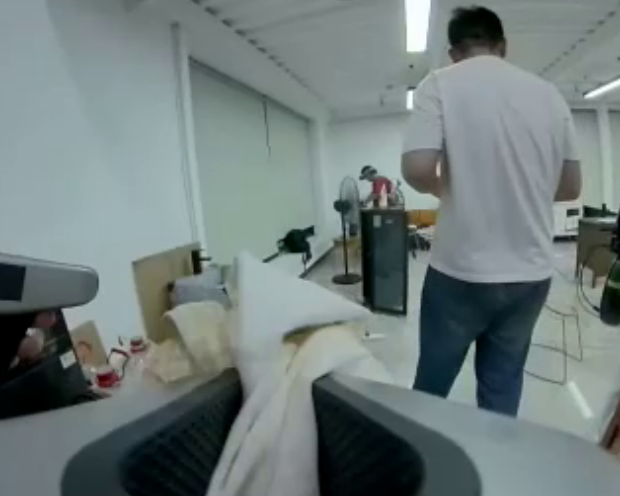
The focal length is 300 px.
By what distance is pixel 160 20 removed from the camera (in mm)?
1666

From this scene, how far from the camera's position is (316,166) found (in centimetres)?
547.7

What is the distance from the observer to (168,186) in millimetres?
1890

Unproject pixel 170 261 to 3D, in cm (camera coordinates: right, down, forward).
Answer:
(-92.8, 10.0, 186.1)

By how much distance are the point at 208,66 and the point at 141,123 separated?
1.311 m

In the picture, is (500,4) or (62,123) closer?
(62,123)

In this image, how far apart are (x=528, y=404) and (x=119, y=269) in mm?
2533

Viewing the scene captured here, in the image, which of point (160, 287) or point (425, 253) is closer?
point (160, 287)

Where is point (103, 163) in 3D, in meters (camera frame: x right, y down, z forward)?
(-1.130, -0.462, 1.371)

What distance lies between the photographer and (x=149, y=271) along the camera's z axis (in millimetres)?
1692

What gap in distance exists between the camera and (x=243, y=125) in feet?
10.352

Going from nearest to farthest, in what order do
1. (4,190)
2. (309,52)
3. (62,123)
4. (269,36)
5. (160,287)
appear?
(4,190)
(62,123)
(160,287)
(269,36)
(309,52)

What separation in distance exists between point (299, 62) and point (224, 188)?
76.42 inches

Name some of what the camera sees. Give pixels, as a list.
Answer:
- cloth (267, 471)

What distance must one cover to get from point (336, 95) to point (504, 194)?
4.792 meters

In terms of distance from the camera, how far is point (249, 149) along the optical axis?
3285mm

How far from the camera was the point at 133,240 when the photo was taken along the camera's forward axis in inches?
62.91

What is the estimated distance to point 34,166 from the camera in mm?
998
